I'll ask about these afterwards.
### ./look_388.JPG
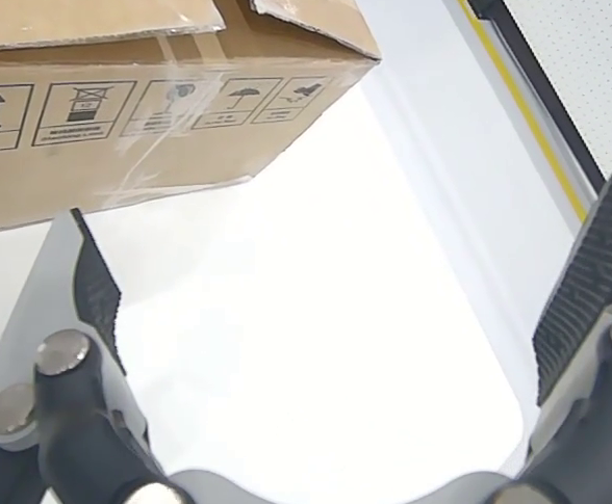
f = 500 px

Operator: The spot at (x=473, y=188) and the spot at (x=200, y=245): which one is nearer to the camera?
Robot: spot at (x=200, y=245)
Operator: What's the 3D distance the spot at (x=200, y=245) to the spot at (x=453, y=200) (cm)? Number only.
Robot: 138
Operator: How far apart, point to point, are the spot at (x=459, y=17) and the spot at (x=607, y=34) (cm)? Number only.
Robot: 65
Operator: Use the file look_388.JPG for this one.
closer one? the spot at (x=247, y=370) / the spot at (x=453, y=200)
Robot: spot at (x=247, y=370)
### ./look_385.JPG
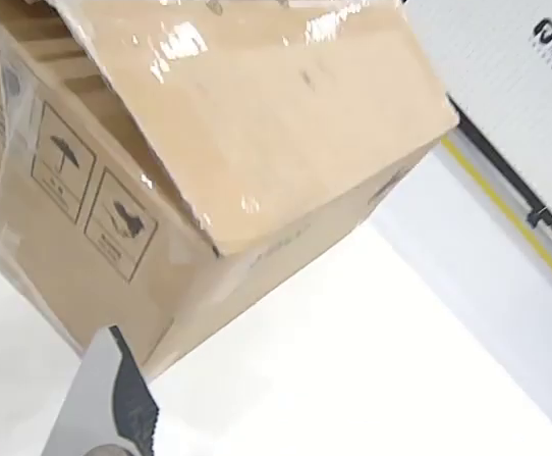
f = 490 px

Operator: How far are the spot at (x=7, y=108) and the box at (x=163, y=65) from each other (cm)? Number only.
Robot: 8
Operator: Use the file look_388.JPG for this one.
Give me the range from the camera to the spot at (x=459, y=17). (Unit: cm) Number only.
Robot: 210
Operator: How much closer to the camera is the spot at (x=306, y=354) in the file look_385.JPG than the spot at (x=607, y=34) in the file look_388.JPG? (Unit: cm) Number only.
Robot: 151
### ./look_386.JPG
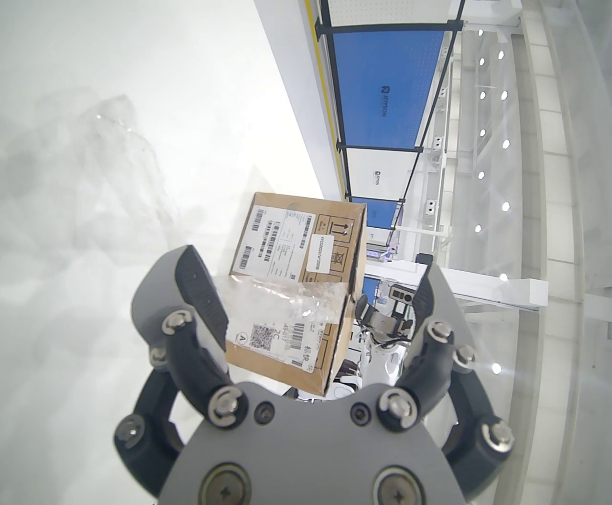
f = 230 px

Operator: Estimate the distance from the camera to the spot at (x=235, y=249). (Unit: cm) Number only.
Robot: 32
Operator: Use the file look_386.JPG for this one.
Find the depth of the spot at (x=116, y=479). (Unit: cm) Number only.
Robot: 19
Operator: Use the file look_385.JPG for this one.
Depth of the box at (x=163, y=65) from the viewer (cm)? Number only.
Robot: 25
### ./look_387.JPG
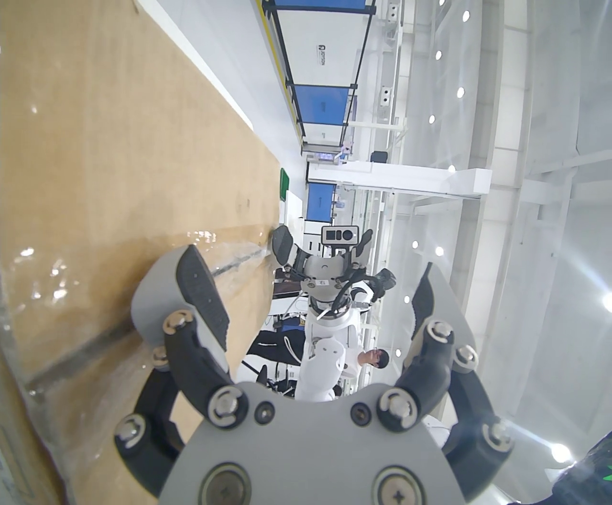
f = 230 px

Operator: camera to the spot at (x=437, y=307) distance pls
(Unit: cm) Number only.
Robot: 9
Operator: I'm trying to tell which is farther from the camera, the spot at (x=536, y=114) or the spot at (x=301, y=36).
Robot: spot at (x=536, y=114)
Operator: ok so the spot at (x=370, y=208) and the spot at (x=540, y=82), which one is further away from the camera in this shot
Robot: spot at (x=370, y=208)
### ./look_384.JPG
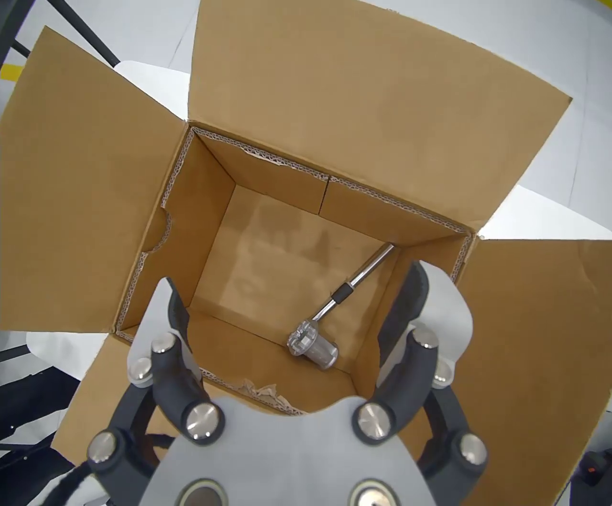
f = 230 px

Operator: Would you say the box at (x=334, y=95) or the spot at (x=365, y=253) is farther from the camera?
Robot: spot at (x=365, y=253)
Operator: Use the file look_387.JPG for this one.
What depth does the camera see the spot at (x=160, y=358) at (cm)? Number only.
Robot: 8
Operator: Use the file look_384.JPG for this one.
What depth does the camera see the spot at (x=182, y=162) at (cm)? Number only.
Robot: 24
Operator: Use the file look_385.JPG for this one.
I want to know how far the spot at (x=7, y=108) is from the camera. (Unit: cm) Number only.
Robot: 27
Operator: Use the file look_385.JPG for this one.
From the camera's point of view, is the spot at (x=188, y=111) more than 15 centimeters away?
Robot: yes
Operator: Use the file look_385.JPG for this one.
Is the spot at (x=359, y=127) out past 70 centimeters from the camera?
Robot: no
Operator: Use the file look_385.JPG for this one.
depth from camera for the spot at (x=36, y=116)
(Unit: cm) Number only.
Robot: 26
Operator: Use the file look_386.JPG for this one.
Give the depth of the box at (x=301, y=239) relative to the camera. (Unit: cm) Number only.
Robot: 30
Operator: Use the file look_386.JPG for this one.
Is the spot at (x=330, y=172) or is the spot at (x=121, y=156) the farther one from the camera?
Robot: spot at (x=330, y=172)
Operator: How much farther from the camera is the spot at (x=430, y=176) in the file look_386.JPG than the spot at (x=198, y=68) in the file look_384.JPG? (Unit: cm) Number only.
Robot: 604
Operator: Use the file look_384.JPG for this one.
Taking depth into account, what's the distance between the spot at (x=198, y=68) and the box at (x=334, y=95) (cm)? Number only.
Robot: 12
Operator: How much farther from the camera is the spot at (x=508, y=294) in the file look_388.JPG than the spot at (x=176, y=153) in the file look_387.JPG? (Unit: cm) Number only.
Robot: 154
